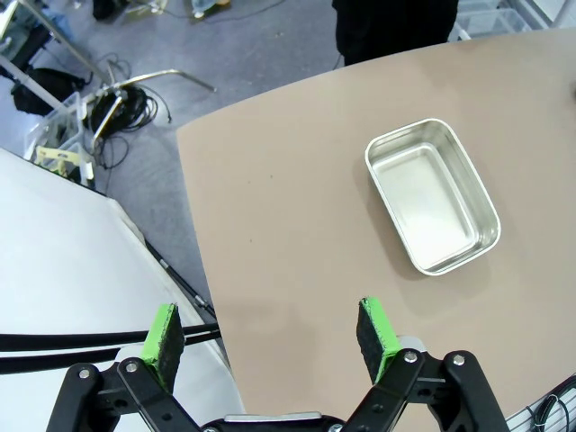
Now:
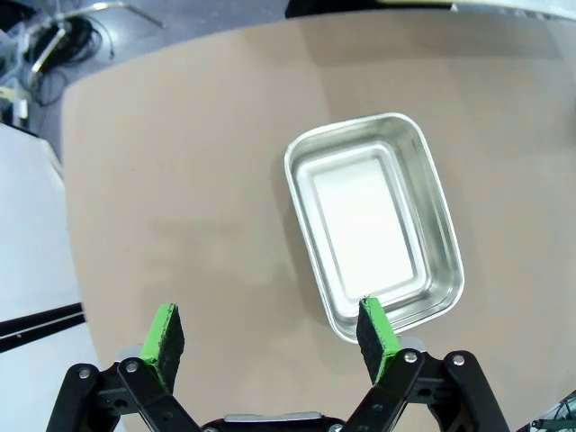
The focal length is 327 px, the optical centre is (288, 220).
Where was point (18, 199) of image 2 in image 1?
[97, 247]
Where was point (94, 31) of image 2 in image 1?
[148, 99]
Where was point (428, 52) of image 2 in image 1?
[447, 77]
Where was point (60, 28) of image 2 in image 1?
[118, 96]
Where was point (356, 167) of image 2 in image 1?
[412, 163]
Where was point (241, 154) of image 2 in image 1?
[329, 163]
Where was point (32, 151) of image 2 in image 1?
[102, 208]
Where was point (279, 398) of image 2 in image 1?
hidden
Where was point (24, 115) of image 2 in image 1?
[91, 177]
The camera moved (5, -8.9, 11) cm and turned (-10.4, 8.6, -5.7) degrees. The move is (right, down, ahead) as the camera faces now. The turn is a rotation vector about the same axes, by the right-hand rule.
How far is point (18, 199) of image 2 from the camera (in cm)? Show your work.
Match in image 1: (97, 247)
Lens distortion: too large to triangulate
Depth ≈ 81.5 cm
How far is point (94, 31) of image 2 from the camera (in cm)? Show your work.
Match in image 1: (148, 99)
Lens distortion: too large to triangulate
Depth ≈ 120.3 cm
